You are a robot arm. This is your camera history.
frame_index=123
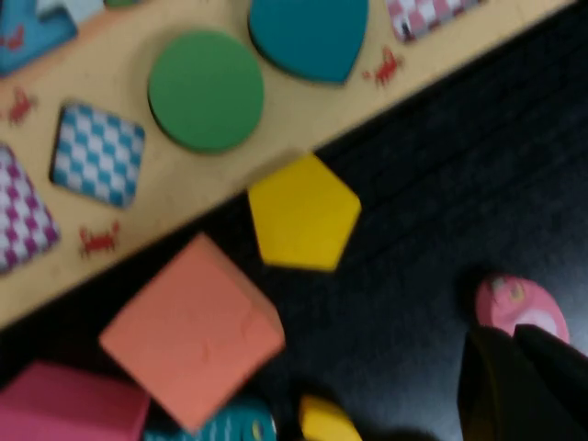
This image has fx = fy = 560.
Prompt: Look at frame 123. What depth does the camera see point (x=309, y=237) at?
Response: 17.3 cm

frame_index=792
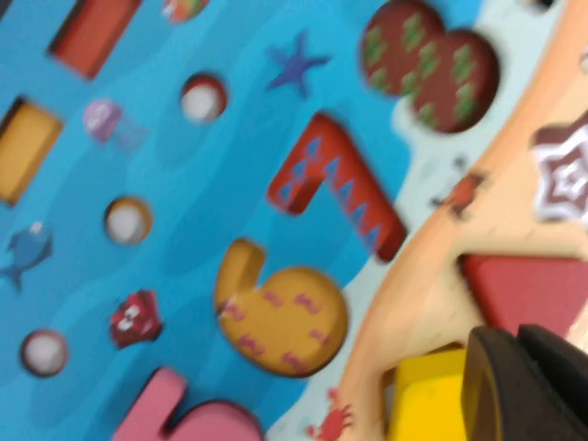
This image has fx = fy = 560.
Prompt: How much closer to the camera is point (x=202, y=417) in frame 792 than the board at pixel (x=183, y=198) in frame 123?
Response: 2.6 cm

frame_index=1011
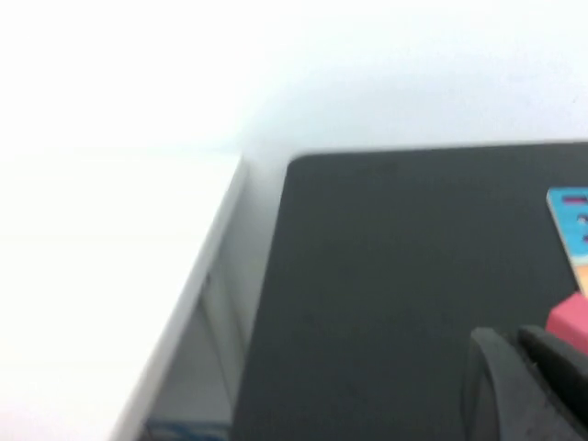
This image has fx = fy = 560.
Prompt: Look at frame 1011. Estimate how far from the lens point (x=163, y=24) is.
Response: 66.1 cm

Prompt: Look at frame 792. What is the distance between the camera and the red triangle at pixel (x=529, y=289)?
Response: 15.4 cm

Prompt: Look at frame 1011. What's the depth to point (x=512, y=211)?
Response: 59.1 cm

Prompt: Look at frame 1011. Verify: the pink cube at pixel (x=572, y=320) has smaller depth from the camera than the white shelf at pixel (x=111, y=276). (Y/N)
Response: Y

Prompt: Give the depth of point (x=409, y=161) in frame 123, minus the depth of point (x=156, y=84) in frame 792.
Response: 3.1 cm

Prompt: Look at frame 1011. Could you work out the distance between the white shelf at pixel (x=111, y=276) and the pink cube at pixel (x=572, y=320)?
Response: 41.7 cm

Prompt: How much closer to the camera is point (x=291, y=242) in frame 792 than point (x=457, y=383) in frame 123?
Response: 3.4 cm

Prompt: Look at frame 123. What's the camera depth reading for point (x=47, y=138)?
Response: 16.9 cm

